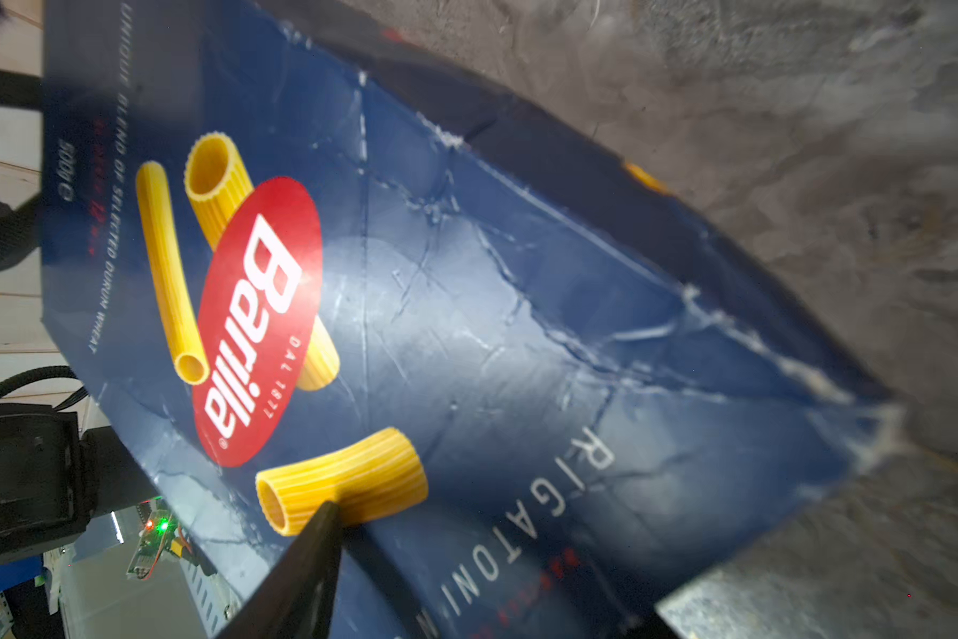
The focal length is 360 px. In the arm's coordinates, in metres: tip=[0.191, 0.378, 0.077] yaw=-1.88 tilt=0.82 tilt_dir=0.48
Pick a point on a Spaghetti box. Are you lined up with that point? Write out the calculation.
Spaghetti box: pixel (342, 250)
Spot straight below the gripper: (433, 519)
Gap right in the image ≈ 0.002 m
Gap up in the image ≈ 0.060 m
Image right, in the arm's axes = (cos(yaw), sin(yaw)) = (cos(-1.88), sin(-1.88)) = (-0.304, -0.953)
Image up, in the arm's axes = (-sin(yaw), cos(yaw)) = (0.953, -0.304)
Move = gap right × image right + gap up × image up = 0.002 × (-0.304, -0.953) + 0.060 × (0.953, -0.304) = (0.057, -0.020) m
Goal = tip + move = (0.191, 0.378) + (0.057, -0.020) = (0.248, 0.358) m
Length of the move = √(0.057² + (-0.020)²) = 0.060 m
Lined up (within 0.02 m)? 0.060 ≥ 0.02, so no
